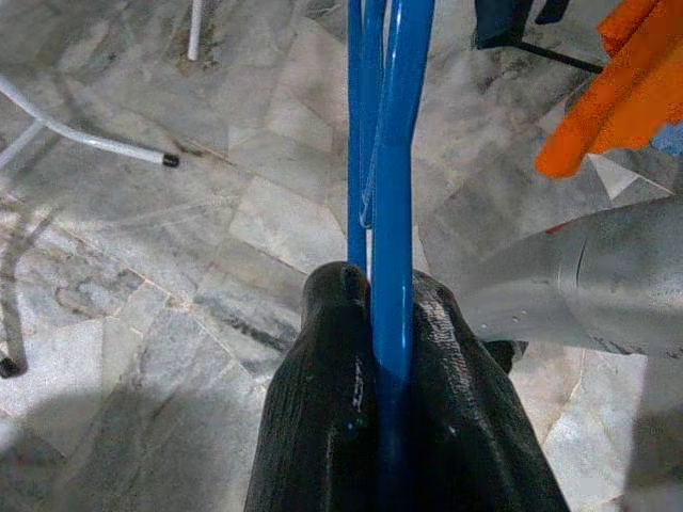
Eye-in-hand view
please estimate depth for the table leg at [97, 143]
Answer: 87 centimeters.
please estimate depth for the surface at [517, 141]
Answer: 104 centimeters.
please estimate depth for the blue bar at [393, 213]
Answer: 7 centimeters.
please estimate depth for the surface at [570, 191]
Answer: 98 centimeters.
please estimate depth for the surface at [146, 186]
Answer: 92 centimeters.
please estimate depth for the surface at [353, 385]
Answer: 6 centimeters.
